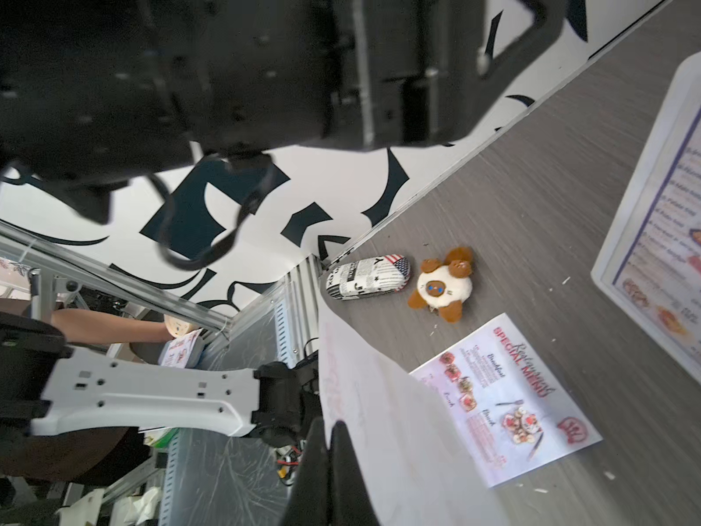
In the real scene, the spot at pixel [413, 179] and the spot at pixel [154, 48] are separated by 53.9 centimetres, point to point.
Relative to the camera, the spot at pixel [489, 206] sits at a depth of 45.2 centimetres.
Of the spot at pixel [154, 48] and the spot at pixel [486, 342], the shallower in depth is the spot at pixel [154, 48].
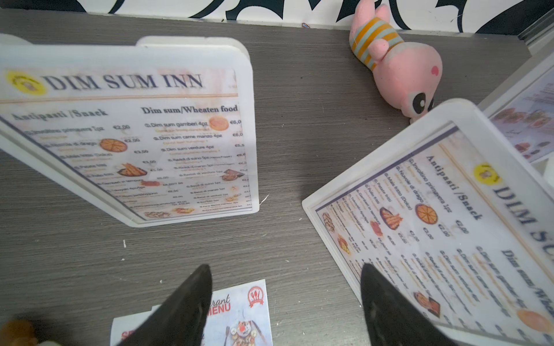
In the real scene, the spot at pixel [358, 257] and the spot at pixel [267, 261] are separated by 11.8 centimetres, point to point.
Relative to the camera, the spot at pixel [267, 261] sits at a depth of 26.5 centimetres.
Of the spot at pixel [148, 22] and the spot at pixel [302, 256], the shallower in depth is the spot at pixel [302, 256].
